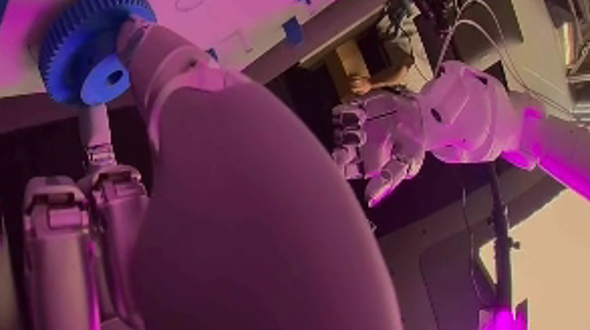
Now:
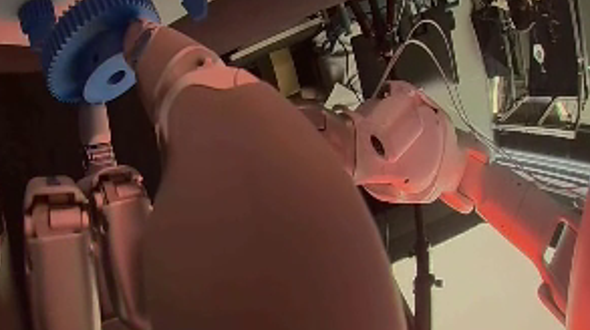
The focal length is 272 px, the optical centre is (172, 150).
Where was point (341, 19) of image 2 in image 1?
[401, 2]
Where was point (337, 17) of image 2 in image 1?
[397, 1]
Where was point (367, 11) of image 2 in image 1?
out of view
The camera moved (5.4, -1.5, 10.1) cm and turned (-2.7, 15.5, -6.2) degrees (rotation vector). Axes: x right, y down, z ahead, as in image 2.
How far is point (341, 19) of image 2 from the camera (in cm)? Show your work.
Match in image 1: (401, 2)
Lens distortion: too large to triangulate
Depth by eye ≈ 105.1 cm
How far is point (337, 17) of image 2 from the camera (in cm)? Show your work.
Match in image 1: (397, 1)
Lens distortion: too large to triangulate
Depth by eye ≈ 108.7 cm
